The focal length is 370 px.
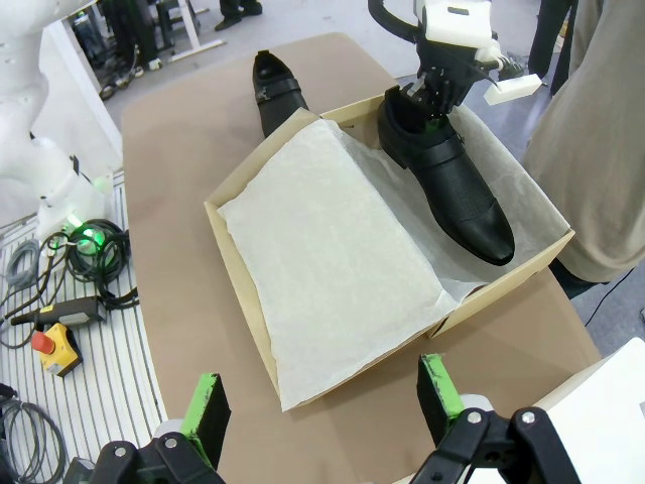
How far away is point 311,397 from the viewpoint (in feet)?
1.22

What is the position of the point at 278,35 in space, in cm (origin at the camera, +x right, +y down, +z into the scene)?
(-35.3, -170.2, 254.0)

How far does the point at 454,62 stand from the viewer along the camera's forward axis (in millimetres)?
339

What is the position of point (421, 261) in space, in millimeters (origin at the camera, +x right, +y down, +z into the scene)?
(105, 12, 376)

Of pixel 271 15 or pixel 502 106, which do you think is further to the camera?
pixel 271 15

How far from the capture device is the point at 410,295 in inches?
14.75

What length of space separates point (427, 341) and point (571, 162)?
0.39 meters

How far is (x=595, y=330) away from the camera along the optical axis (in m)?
1.24

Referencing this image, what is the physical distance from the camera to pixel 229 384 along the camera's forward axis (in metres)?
0.44

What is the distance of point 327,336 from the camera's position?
0.43 meters

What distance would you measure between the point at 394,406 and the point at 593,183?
18.19 inches

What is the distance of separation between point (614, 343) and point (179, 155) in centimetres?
174.5

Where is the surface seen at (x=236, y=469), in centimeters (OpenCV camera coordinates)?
(-10.8, 27.3, 38.8)

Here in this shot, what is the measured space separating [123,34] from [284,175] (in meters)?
2.78

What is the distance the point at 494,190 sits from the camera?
1.632 feet

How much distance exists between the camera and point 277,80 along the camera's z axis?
2.004ft

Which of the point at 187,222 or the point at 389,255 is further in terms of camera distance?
the point at 187,222

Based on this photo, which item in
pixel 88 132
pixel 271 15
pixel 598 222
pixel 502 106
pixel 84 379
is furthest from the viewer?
pixel 271 15

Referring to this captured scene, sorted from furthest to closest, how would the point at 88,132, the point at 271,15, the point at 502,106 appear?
the point at 271,15 → the point at 502,106 → the point at 88,132

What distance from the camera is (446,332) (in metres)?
0.46

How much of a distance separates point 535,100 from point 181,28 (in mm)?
3119

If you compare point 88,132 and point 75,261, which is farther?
point 88,132

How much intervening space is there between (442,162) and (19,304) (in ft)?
3.15
